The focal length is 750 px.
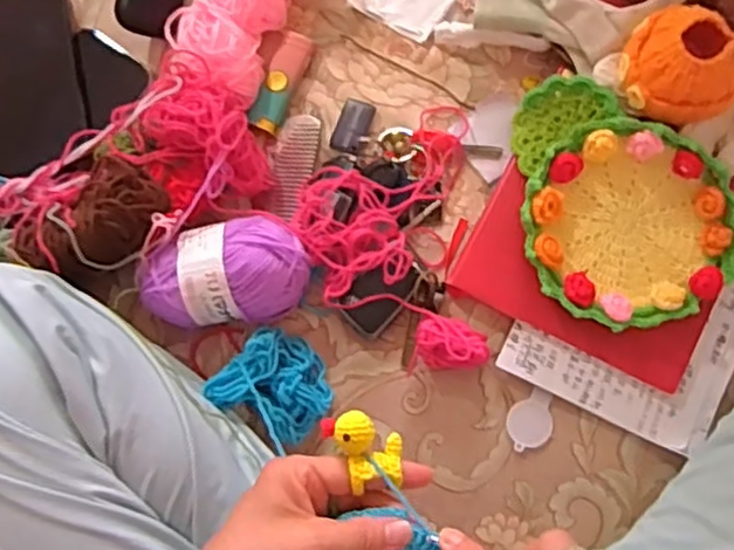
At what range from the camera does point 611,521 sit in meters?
0.52

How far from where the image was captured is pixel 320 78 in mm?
585

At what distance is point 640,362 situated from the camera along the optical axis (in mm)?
521

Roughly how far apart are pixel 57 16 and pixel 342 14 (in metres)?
0.22

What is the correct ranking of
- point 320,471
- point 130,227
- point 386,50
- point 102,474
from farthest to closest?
point 386,50
point 130,227
point 102,474
point 320,471

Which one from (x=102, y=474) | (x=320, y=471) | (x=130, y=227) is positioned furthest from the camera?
(x=130, y=227)

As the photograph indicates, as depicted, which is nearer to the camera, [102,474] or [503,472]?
[102,474]

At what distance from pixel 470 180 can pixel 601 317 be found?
0.467 ft

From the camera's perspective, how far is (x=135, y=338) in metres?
0.47

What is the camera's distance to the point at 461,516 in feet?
1.73

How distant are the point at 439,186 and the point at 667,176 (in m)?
0.16

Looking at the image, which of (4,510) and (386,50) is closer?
(4,510)

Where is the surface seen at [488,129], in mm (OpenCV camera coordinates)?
(92, -110, 563)

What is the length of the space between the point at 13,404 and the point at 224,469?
0.13 m

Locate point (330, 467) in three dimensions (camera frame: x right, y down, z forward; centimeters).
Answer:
(-1.9, 10.0, 38.9)

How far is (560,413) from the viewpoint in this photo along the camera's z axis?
531 mm

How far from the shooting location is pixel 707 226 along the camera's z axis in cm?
51.8

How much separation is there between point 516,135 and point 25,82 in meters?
0.38

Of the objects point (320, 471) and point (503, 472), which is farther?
point (503, 472)

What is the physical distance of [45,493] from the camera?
0.41 meters

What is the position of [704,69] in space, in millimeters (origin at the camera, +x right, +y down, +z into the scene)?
(216, -132, 469)

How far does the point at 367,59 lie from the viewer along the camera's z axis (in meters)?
0.58

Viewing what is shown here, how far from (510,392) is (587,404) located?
5.4 centimetres
